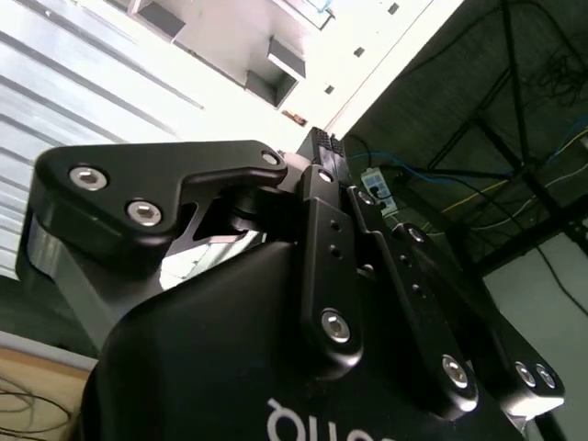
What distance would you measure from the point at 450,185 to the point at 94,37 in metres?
1.327

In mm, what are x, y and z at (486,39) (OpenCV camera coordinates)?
(579, -537, 1073)

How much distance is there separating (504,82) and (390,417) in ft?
4.410

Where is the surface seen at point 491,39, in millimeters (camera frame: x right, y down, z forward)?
(593, -537, 1073)

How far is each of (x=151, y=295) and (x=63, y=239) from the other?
0.069 ft

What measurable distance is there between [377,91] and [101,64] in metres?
0.242

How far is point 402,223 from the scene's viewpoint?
0.436ft

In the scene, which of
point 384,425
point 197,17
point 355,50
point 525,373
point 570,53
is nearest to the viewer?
point 384,425

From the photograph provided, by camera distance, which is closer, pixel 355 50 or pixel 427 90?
pixel 355 50

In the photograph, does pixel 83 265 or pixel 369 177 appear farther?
pixel 369 177

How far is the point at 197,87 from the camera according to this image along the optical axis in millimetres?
325

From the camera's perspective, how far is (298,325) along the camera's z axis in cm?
6.9

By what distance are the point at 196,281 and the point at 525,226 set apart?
1761mm

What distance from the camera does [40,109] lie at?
33.7cm

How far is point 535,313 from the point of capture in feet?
3.557

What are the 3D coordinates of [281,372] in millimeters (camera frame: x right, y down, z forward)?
(-2, 27, 65)

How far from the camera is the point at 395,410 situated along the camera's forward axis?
0.231ft

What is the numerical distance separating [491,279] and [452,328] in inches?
51.23

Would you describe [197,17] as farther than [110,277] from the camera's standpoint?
Yes

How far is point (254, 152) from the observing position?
11.7 centimetres

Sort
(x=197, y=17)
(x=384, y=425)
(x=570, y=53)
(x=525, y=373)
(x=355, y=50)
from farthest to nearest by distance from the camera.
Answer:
1. (x=570, y=53)
2. (x=355, y=50)
3. (x=197, y=17)
4. (x=525, y=373)
5. (x=384, y=425)

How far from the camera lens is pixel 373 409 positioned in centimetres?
6.8

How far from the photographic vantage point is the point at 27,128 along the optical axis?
34.9 centimetres
